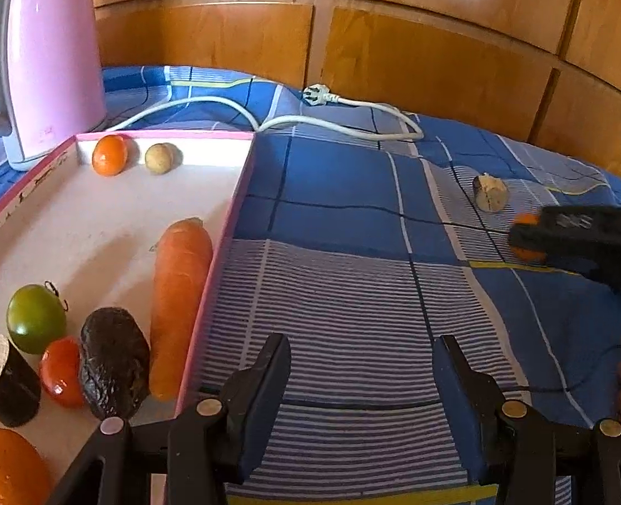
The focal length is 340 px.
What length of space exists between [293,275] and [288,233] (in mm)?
39

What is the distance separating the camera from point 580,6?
30.7cm

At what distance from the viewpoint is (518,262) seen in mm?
228

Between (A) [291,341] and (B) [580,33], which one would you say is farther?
(B) [580,33]

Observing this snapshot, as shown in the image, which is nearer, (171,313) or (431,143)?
(171,313)

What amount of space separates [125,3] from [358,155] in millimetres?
439

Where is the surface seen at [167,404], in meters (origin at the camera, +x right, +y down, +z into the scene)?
(-0.061, 0.061, 0.122)

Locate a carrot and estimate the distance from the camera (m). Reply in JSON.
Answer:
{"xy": [177, 298], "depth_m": 0.138}

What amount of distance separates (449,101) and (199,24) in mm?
393

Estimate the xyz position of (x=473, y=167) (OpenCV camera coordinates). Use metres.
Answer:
(0.182, -0.097, 0.344)

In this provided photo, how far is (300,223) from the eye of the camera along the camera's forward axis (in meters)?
0.24

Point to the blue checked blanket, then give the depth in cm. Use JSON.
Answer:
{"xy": [352, 287], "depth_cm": 19.5}

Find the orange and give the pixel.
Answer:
(529, 255)

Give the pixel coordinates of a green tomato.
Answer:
[36,318]

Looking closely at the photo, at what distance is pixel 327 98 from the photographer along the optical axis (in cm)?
43.8

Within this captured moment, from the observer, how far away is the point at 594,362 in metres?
0.15

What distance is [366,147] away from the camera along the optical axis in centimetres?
32.1

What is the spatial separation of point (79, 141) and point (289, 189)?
21.5 cm

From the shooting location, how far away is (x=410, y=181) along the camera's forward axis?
0.966 ft

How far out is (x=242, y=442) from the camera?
0.223ft

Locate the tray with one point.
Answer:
(219,265)

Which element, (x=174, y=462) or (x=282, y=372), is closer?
(x=174, y=462)
